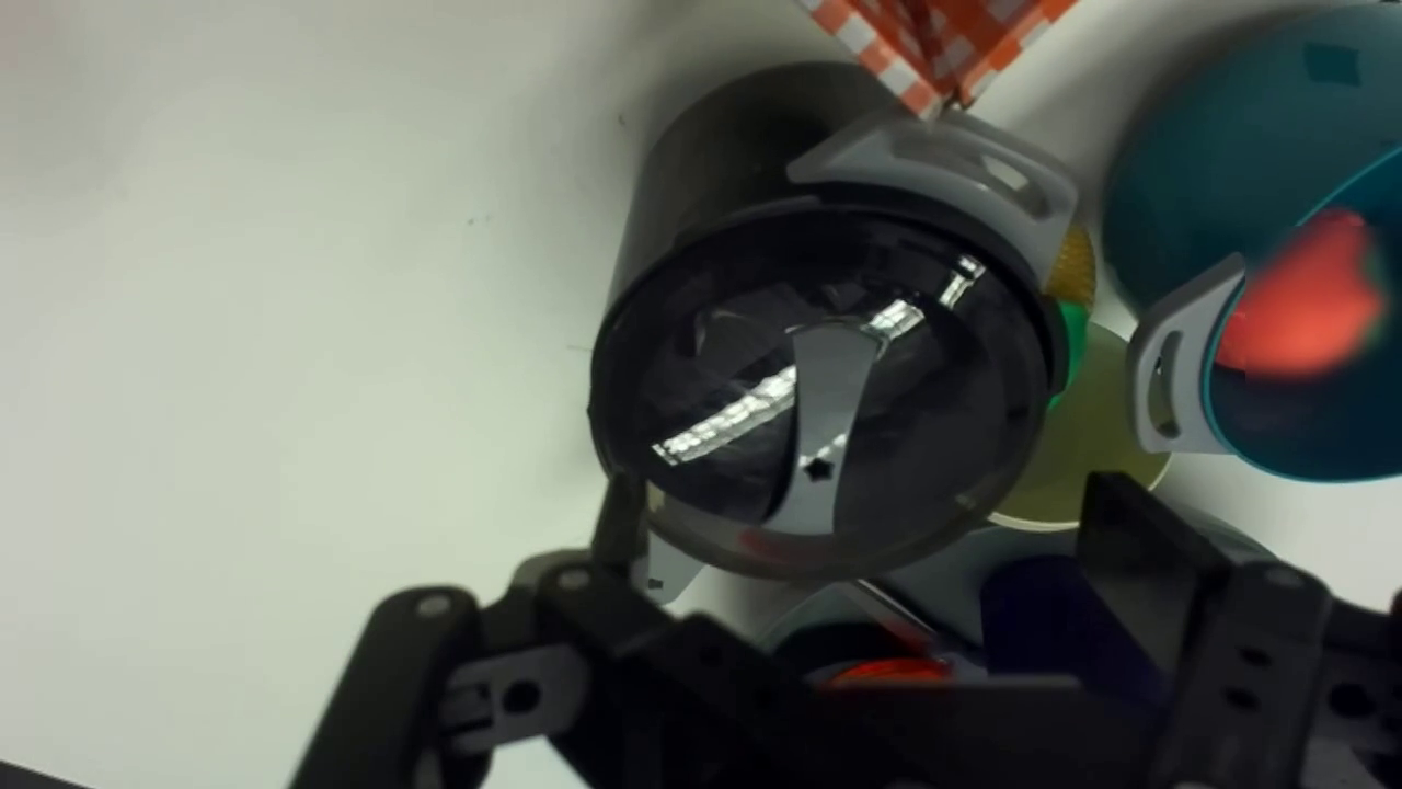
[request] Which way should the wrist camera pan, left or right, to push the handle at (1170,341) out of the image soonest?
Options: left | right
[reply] left
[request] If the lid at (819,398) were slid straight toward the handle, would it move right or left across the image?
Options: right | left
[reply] right
